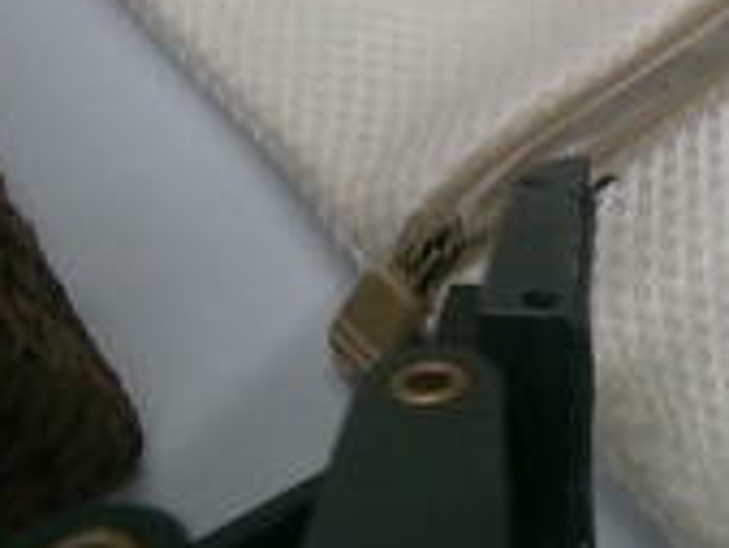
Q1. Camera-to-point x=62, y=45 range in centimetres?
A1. 18.9 centimeters

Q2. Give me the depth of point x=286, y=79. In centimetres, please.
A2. 17.3 centimeters

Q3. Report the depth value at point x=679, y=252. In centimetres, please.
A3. 12.6 centimeters

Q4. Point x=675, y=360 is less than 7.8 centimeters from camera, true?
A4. Nope

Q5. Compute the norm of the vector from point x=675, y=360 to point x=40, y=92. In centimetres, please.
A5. 12.7 centimeters

